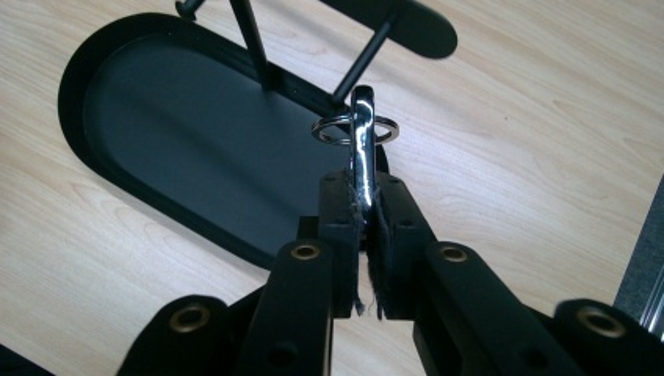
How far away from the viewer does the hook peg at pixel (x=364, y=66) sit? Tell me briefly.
Its depth is about 12.3 centimetres.
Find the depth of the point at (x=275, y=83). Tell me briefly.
Estimated at 31.2 centimetres.
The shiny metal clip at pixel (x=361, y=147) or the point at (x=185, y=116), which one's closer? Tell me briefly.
The shiny metal clip at pixel (x=361, y=147) is nearer the lens.
